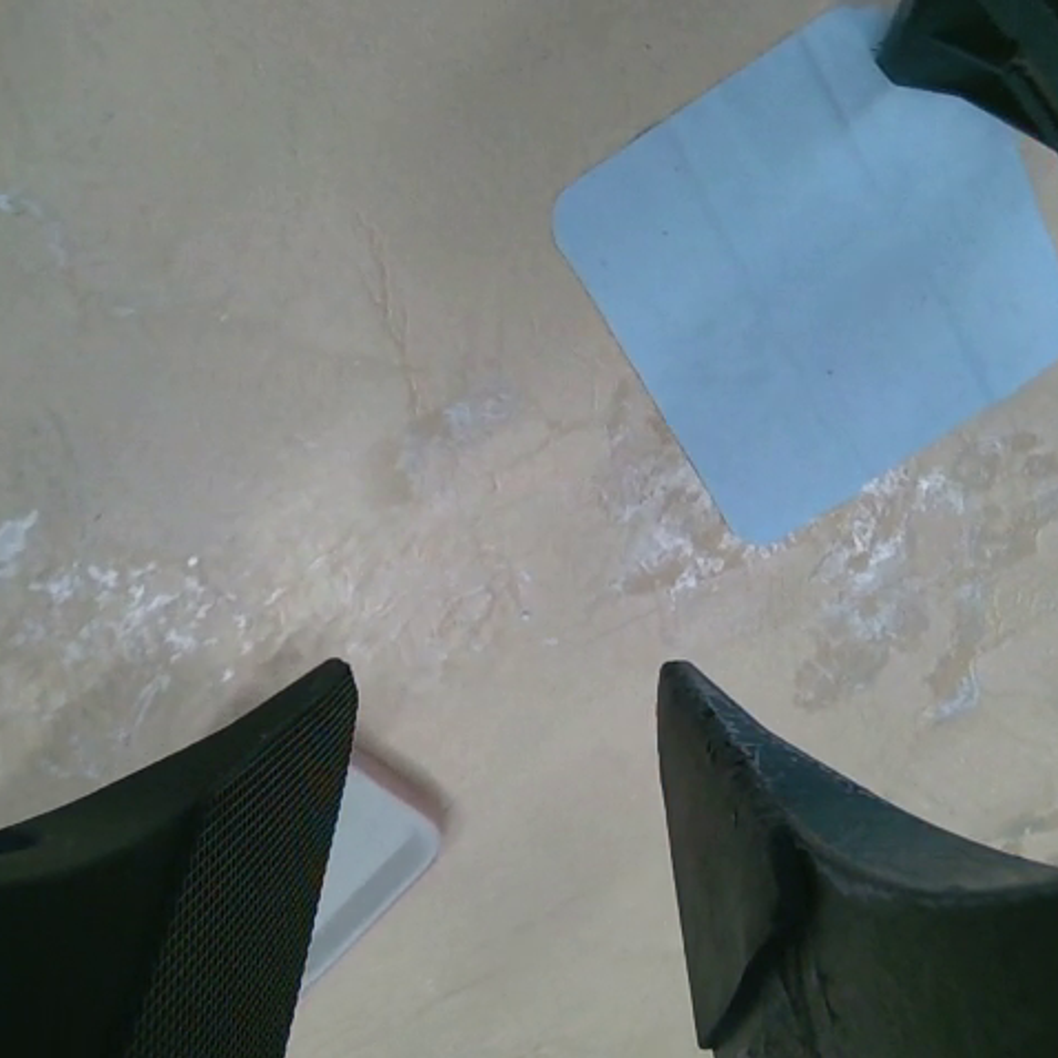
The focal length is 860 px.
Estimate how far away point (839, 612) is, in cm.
31.0
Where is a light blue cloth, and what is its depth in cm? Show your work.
Pixel: (815, 260)
Opposite edges: (715, 87), (939, 436)
Apparent size = sqrt((939 - 715)^2 + (436 - 87)^2) = 415 px
Physical size: about 13.6 cm
Depth = focal length * physical size / apparent size = 860 * 13.6 / 415 = 28.2 cm
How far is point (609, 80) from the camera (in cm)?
25.3
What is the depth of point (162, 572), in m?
0.276
